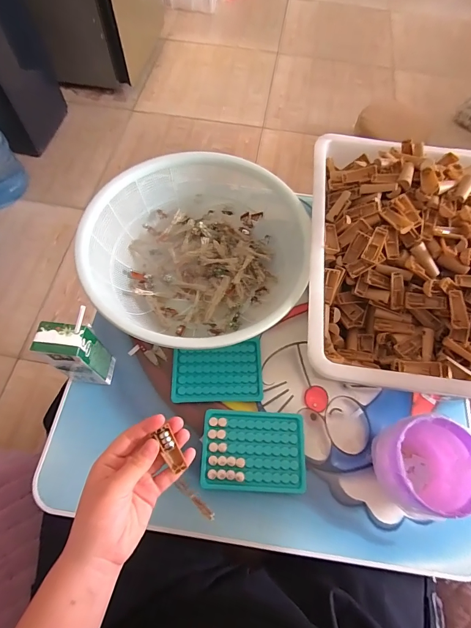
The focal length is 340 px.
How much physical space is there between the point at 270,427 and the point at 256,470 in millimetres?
56

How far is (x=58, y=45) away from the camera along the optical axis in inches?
56.56

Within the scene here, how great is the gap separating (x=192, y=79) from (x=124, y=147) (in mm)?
547

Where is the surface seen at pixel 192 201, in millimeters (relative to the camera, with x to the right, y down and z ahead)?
(-74, -196, 602)

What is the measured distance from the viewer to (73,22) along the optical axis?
1382 millimetres

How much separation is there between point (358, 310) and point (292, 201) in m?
0.192

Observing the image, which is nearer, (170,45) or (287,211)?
(287,211)

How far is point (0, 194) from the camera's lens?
1.250 m

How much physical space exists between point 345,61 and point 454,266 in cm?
180.8

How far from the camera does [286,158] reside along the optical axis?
1484 mm

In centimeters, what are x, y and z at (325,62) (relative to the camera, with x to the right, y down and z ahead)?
(45.6, -127.2, 174.3)

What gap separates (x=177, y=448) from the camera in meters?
0.345

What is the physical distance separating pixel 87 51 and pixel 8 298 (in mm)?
1164

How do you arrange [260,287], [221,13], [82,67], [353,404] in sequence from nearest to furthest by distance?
1. [353,404]
2. [260,287]
3. [82,67]
4. [221,13]

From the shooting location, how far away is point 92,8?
1.355 metres

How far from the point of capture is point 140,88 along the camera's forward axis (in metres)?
1.618

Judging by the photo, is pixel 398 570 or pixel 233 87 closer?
pixel 398 570

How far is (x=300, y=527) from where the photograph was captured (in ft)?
1.503

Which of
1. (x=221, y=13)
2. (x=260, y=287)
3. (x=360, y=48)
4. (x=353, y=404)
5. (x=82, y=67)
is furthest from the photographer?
(x=221, y=13)

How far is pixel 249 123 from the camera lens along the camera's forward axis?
1.536 metres

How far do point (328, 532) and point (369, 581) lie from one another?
0.223ft

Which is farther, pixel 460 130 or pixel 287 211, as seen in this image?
pixel 460 130

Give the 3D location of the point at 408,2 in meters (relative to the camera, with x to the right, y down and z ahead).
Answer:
(1.039, -1.864, 2.066)
